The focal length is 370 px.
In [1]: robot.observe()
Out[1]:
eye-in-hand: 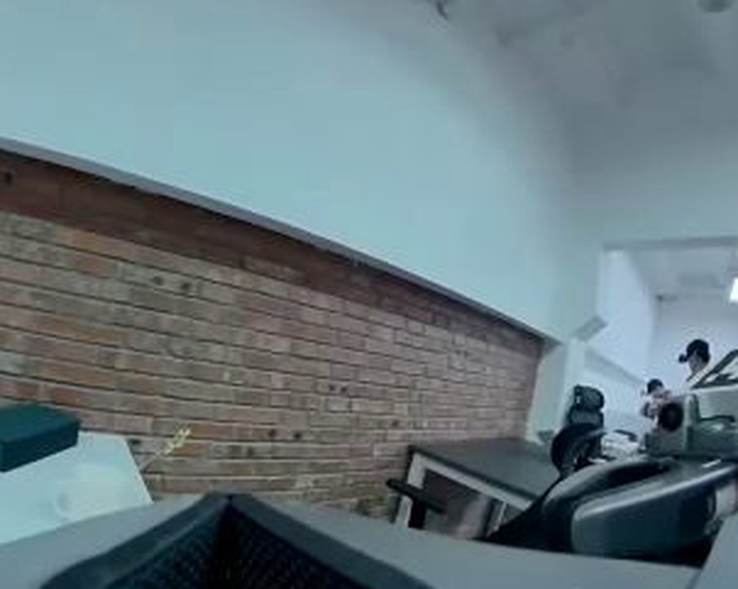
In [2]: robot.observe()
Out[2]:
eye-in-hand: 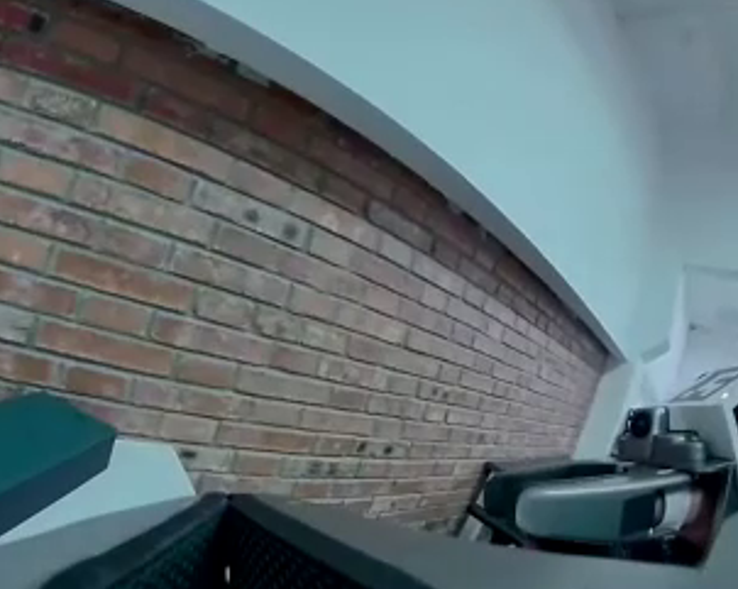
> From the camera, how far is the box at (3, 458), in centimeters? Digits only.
22
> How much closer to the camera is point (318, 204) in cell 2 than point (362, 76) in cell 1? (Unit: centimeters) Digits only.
55
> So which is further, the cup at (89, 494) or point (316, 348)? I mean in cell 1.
point (316, 348)
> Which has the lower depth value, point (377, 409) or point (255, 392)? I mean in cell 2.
point (255, 392)
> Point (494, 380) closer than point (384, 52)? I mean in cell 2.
No
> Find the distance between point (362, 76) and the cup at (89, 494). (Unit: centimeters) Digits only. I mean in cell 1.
144
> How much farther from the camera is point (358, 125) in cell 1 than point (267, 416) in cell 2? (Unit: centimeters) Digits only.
53
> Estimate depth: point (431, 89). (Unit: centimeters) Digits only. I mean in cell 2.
70
